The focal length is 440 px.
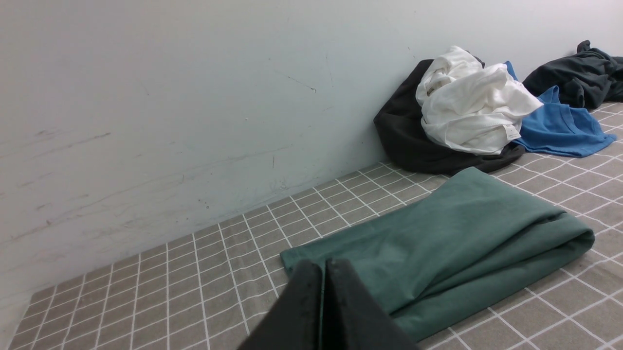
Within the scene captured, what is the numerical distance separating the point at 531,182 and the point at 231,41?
1.729ft

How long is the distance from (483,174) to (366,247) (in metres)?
0.200

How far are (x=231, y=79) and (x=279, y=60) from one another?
0.299 ft

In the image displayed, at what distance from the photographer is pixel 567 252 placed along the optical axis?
476mm

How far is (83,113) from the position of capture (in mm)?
708

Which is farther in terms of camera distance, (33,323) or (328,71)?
(328,71)

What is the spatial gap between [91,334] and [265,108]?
45.0 cm

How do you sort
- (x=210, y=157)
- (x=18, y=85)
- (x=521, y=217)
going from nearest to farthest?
(x=521, y=217), (x=18, y=85), (x=210, y=157)

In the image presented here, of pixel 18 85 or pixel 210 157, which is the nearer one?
pixel 18 85

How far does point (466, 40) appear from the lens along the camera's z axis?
0.860m

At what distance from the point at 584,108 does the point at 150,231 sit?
787 millimetres

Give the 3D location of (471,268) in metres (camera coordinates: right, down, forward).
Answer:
(0.168, 0.094, 0.468)

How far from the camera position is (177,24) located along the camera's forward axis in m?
0.698

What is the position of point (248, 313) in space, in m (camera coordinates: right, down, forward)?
(-0.083, 0.170, 0.561)

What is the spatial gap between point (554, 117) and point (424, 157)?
0.229 meters

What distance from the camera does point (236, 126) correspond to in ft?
2.597

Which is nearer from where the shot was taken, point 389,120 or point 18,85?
point 18,85

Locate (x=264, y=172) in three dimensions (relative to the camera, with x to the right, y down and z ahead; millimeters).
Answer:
(-94, -16, 837)

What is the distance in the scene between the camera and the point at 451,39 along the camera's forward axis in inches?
33.56

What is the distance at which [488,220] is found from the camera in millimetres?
506

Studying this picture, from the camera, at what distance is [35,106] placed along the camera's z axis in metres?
0.682

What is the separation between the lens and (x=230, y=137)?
0.795 m

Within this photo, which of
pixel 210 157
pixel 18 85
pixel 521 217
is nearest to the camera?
pixel 521 217
